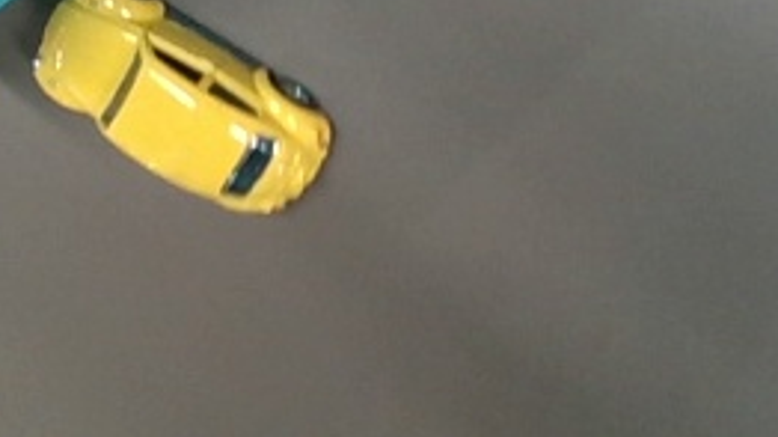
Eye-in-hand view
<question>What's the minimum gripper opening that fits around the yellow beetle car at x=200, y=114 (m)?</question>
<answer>0.049m or so.</answer>
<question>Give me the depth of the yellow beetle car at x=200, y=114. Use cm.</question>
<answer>Approximately 38.6cm.</answer>
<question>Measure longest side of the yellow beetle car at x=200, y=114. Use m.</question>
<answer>Best guess, 0.105m.</answer>
